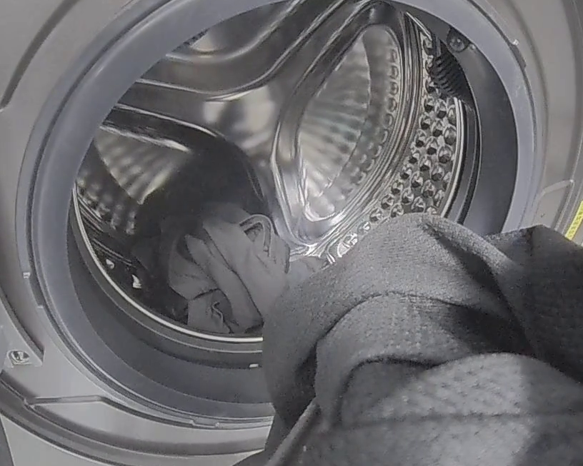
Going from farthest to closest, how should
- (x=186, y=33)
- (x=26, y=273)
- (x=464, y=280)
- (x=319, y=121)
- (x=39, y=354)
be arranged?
1. (x=319, y=121)
2. (x=39, y=354)
3. (x=26, y=273)
4. (x=186, y=33)
5. (x=464, y=280)

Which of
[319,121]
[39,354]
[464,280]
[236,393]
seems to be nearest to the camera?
[464,280]

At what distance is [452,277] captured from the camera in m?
0.091

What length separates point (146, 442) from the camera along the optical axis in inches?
10.26

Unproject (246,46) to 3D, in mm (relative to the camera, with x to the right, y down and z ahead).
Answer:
(-56, -208, 388)

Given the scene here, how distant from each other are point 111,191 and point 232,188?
0.153 meters

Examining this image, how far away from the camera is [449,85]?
0.233 meters

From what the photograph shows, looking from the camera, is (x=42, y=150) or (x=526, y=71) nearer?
(x=42, y=150)

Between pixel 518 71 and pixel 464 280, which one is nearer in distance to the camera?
pixel 464 280

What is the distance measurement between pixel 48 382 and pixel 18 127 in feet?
0.512

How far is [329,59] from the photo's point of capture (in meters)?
0.432

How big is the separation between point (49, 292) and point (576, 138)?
356 millimetres

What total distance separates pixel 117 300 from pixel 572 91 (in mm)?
356

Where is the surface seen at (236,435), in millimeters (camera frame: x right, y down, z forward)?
(-49, 168, 293)

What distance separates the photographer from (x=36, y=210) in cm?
14.5

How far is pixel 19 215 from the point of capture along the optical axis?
14.4 centimetres

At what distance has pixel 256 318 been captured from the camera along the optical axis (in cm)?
35.7

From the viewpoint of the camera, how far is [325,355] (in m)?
0.091

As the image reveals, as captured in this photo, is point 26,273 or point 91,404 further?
point 91,404

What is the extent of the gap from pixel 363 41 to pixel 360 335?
0.460 m

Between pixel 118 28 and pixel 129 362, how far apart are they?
0.612ft

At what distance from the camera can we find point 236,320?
0.353m

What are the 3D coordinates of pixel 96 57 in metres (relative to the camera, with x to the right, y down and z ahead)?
(-0.073, -0.061, 0.121)
